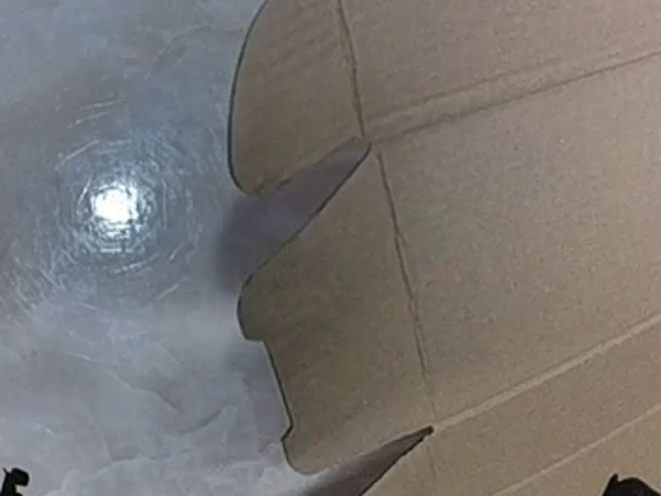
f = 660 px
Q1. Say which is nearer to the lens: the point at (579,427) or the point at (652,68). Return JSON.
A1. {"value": "point at (652,68)"}

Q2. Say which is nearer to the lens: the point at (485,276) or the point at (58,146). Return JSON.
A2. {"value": "point at (485,276)"}

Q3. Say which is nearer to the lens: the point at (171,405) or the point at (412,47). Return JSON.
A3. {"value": "point at (412,47)"}

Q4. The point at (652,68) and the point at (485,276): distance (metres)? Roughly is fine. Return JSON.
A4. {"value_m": 0.08}

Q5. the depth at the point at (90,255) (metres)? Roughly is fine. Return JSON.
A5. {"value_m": 0.24}

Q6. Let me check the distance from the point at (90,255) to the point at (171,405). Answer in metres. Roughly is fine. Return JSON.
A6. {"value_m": 0.06}

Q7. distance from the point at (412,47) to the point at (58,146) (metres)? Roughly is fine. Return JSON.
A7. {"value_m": 0.15}

